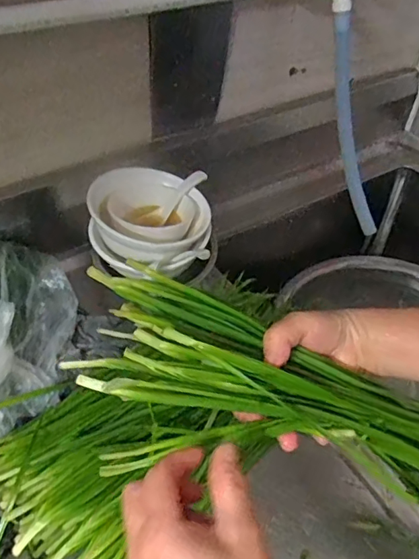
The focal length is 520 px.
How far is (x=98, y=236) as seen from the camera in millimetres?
658

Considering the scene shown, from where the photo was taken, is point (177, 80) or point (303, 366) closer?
point (303, 366)

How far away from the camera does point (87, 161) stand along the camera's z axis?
2.433 feet

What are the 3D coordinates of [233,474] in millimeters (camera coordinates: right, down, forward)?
(15, 119, 326)

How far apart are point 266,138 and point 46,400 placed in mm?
564

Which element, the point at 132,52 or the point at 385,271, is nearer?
the point at 132,52

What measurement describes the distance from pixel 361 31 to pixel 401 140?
257 mm

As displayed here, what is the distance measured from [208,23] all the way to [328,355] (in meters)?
0.492

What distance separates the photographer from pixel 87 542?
0.481 m

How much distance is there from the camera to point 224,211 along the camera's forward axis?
917 mm

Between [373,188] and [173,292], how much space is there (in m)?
0.728

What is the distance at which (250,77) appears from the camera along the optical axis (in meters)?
0.797

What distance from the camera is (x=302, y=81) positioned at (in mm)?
885

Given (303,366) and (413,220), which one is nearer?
(303,366)

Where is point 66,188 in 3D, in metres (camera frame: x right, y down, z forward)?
(-0.215, -0.138, 0.763)

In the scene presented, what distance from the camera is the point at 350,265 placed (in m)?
1.062

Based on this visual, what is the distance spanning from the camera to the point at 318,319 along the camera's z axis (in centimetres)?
42.6

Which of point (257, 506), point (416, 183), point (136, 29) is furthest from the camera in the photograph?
point (416, 183)

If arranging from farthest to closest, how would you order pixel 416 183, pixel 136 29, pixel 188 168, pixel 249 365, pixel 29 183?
pixel 416 183, pixel 188 168, pixel 29 183, pixel 136 29, pixel 249 365

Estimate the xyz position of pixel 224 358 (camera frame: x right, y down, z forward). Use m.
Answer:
(0.011, 0.058, 0.391)

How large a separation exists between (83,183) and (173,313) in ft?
1.378

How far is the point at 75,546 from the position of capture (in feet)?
1.563

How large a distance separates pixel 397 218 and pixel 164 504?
885 mm
